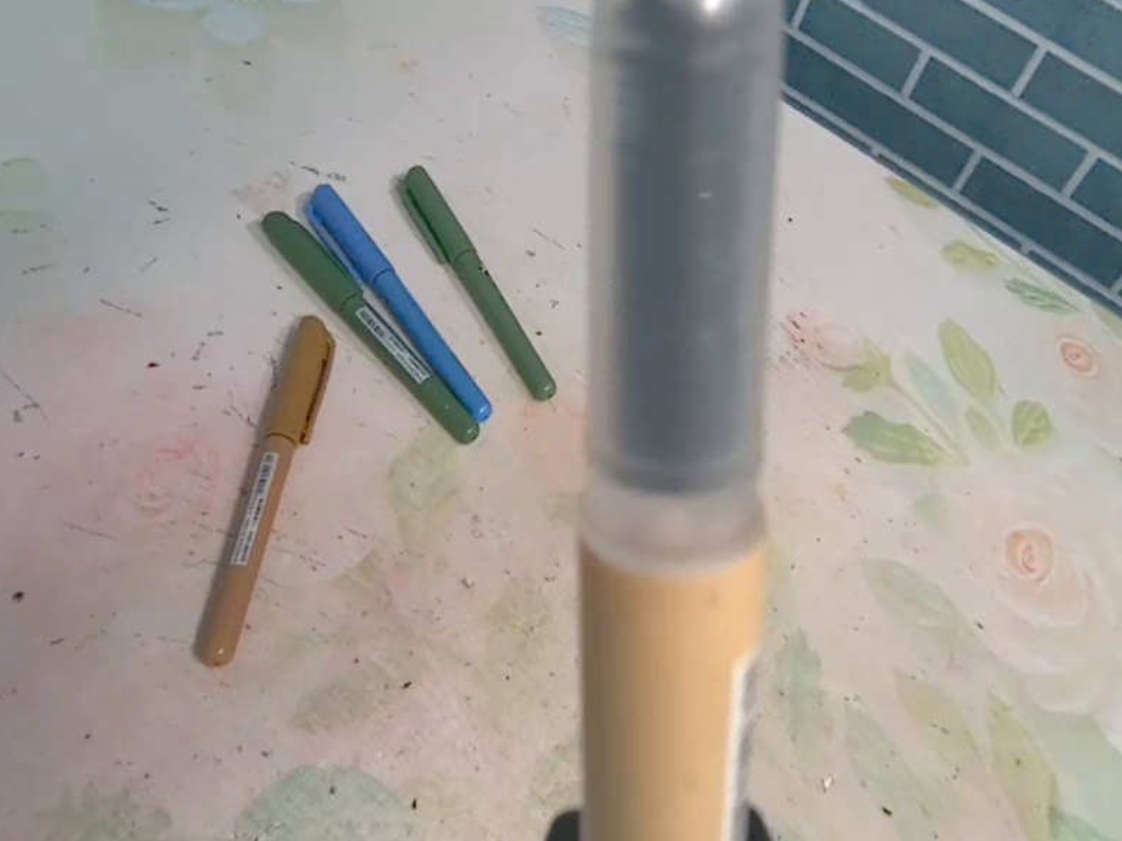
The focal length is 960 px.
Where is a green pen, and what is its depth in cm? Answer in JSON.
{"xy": [297, 241], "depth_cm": 43.3}
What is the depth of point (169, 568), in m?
0.333
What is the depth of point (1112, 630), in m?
0.437
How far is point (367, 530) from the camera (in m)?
0.363
